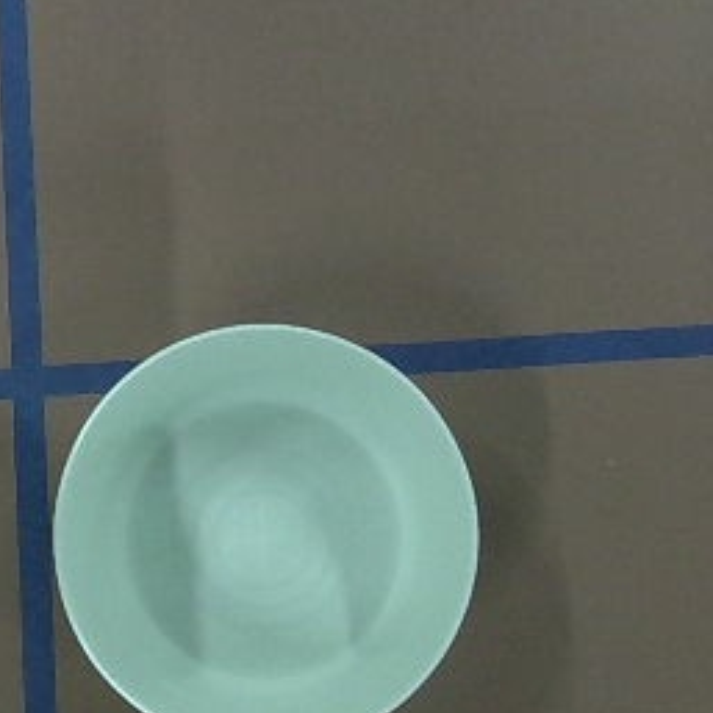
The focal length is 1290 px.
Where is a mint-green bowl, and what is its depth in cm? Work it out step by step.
Position in the image: (267, 522)
Edge pixels: (56, 538), (475, 538)
Span in the image = 475 - 56 = 419 px
Physical span: about 11.9 cm
Distance from the camera = focal length * physical span / span in the image = 1290 * 11.9 / 419 = 36.6 cm
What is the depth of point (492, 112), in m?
0.422
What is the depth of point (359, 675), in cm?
38.6
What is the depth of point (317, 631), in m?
0.401
